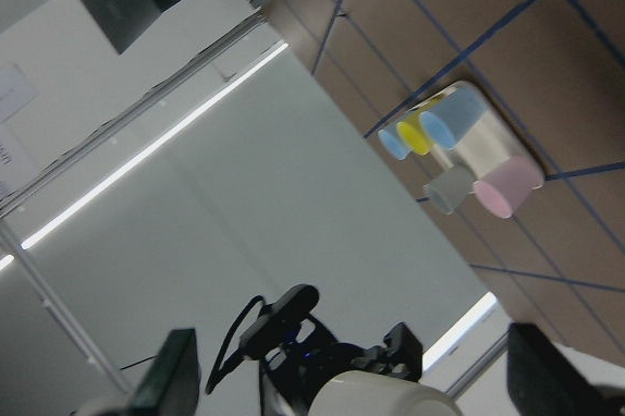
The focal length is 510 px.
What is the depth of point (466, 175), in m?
1.018
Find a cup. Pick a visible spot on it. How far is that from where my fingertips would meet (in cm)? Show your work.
Where the fingertips would meet: pixel (348, 337), depth ≈ 16.0 cm
Cup: pixel (501, 192), depth ≈ 78.4 cm
Forward = object depth - fingertip depth = 78.4 - 16.0 = 62.4 cm
Right of the fingertips ≈ 28.2 cm
Down from the fingertips ≈ 0.0 cm
Distance = sqrt(forward^2 + right^2 + down^2) = sqrt(62.4^2 + 28.2^2 + 0.0^2) = 68.5 cm
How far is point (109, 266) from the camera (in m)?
2.430
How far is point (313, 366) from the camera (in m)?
0.416
